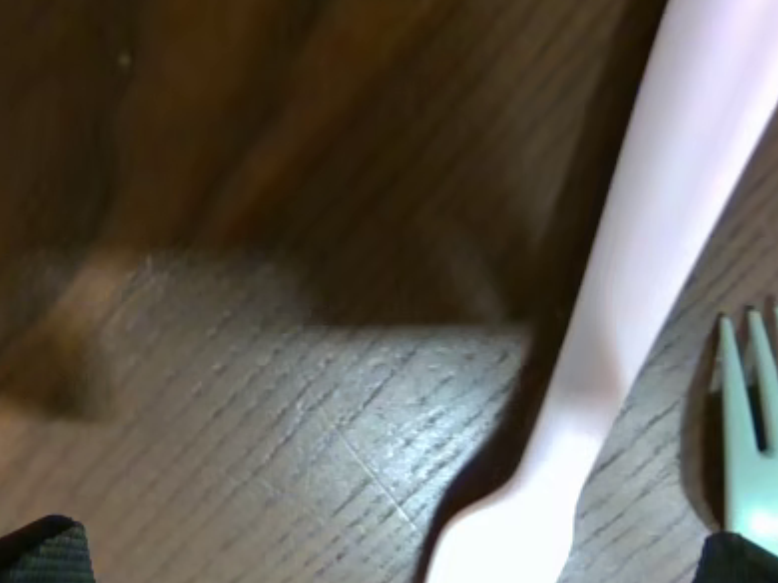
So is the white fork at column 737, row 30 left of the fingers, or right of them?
right
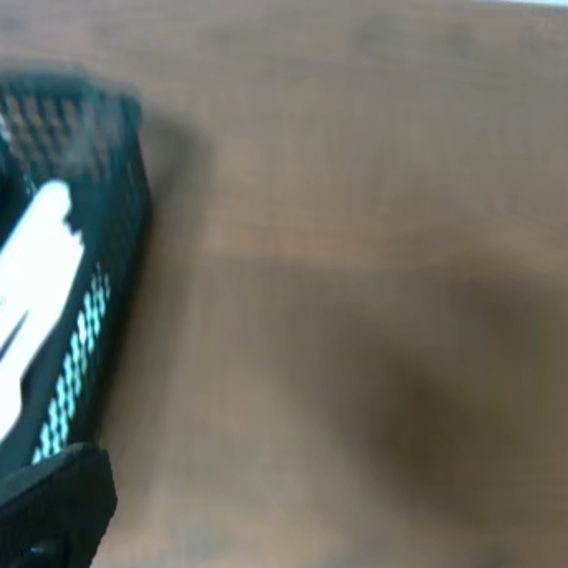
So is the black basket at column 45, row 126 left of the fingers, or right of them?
left
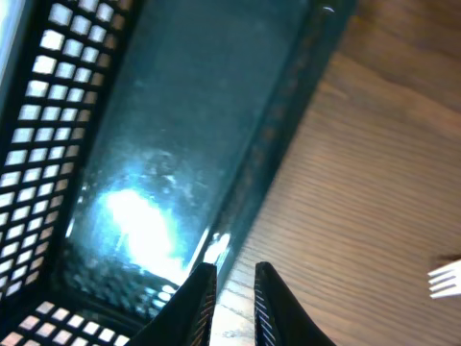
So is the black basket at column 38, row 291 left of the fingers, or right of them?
left
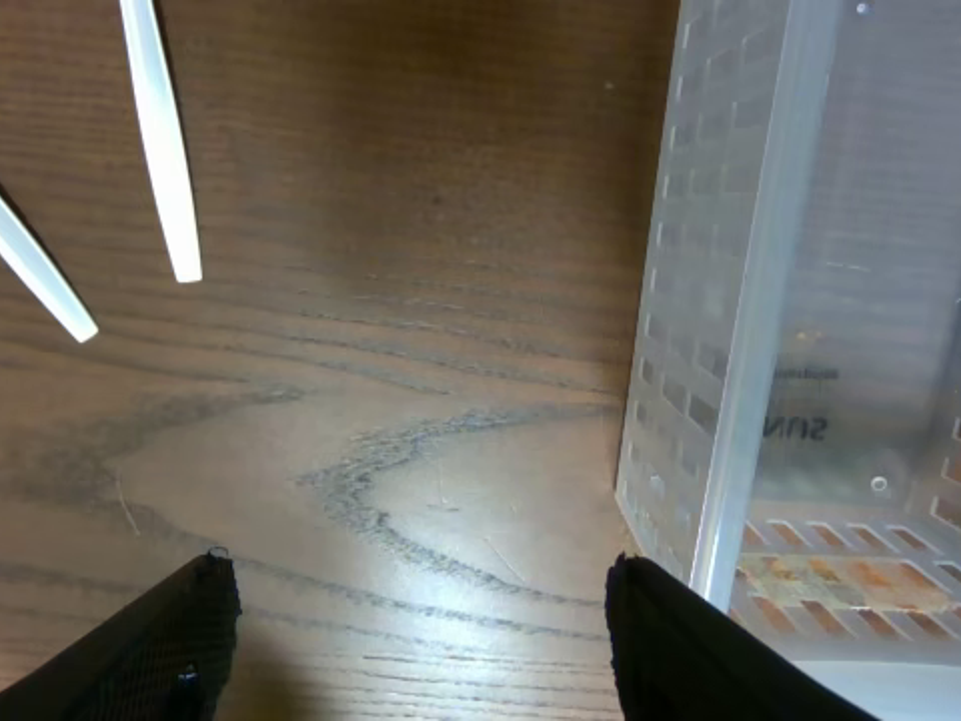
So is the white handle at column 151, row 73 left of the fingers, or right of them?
left
